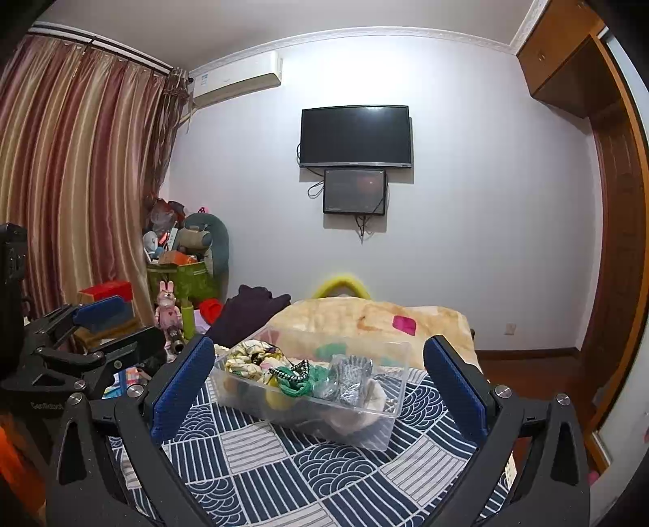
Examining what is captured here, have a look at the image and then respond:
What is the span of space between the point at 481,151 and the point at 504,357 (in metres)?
1.505

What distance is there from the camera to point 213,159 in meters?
1.817

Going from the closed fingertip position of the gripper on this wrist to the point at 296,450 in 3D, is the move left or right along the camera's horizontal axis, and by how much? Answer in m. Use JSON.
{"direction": "left", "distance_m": 0.027}

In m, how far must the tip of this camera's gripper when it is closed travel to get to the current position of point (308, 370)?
0.175

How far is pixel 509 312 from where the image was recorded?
139.9 cm

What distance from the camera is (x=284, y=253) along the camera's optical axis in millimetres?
1782

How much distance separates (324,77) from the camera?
1.467 metres

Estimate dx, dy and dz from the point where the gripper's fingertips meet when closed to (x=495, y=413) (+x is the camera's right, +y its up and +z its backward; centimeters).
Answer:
(5.7, -1.1, 7.2)

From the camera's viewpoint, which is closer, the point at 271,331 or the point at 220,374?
the point at 220,374

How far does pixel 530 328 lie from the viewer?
1359 mm

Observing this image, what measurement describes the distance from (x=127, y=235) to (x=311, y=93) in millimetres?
1724

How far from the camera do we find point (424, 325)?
80.1 cm

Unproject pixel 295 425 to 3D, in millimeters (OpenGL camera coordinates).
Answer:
(-29, -196, -272)

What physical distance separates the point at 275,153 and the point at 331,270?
941mm

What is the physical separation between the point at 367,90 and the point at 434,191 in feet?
2.816

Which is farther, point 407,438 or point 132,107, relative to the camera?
point 132,107

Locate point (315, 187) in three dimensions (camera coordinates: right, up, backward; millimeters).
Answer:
(-15, 556, -1642)

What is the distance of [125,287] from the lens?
3.094 feet

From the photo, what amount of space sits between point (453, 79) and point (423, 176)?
33.74 inches

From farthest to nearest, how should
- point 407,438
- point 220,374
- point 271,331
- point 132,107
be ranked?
point 132,107 > point 271,331 > point 220,374 > point 407,438

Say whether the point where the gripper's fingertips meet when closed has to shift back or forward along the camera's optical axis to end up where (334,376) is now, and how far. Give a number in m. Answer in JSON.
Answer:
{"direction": "forward", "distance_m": 0.147}

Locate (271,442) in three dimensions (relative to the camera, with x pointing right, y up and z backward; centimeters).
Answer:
(-5.8, -21.5, -25.4)

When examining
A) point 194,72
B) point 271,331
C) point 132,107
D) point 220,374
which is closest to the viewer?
point 220,374

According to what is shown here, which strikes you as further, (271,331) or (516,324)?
(516,324)

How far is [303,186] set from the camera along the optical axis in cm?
166.2

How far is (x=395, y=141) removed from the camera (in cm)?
138.1

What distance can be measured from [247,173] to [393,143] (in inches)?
42.28
